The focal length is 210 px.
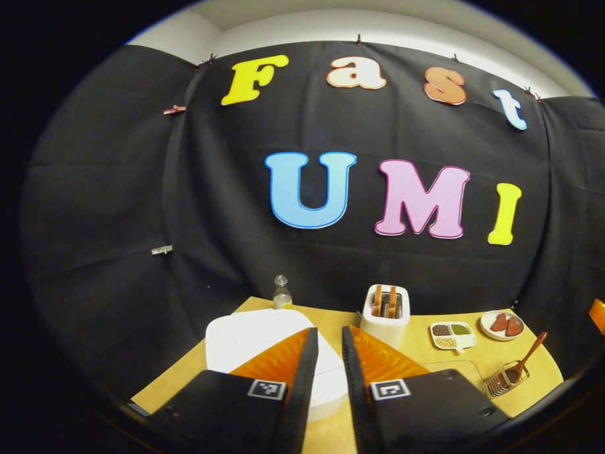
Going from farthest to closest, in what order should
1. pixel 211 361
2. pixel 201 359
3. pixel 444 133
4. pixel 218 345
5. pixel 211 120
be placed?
pixel 211 120 > pixel 444 133 > pixel 201 359 > pixel 218 345 > pixel 211 361

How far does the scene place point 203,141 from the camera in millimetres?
751

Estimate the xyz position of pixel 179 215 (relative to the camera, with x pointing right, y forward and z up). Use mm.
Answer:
(-547, 816, 63)

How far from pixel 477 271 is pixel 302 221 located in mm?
742

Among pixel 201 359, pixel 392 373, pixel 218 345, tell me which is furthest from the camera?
pixel 201 359

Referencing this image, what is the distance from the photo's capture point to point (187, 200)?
81.3 centimetres

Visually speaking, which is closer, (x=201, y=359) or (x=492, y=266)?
(x=201, y=359)

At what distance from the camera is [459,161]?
570 millimetres

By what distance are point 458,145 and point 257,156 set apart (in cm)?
76.4

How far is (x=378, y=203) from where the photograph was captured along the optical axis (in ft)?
2.227

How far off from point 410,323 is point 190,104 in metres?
1.452

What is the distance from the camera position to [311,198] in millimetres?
734

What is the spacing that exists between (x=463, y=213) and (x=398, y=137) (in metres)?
0.396

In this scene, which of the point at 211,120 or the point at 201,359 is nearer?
the point at 201,359

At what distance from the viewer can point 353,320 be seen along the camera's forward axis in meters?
0.662

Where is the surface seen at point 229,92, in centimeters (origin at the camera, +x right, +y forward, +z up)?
(-35.7, 72.7, 69.6)

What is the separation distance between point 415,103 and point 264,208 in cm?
74.7

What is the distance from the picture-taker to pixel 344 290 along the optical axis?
2.466 ft

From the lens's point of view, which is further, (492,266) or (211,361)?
(492,266)

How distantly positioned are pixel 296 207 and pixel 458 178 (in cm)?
61.2

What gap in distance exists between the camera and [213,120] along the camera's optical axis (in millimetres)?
753

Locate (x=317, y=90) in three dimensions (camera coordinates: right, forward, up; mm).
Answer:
(37, 654, 602)

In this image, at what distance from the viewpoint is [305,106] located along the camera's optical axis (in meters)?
0.673
